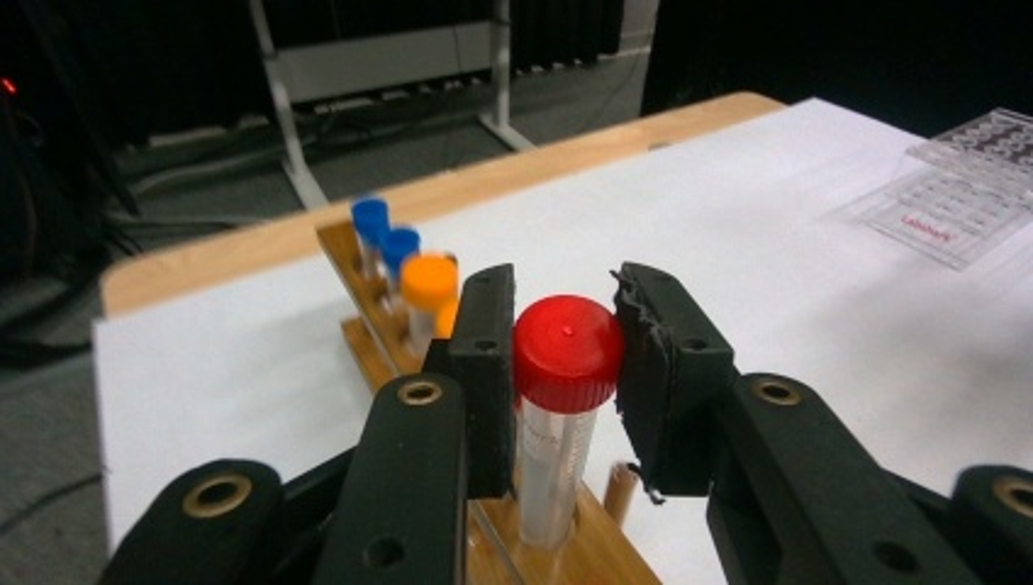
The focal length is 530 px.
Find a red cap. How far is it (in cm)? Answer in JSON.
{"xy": [568, 340], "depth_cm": 9.8}
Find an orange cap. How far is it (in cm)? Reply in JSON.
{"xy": [427, 269], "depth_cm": 19.5}
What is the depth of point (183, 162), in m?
1.75
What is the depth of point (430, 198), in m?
0.51
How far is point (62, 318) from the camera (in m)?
1.23
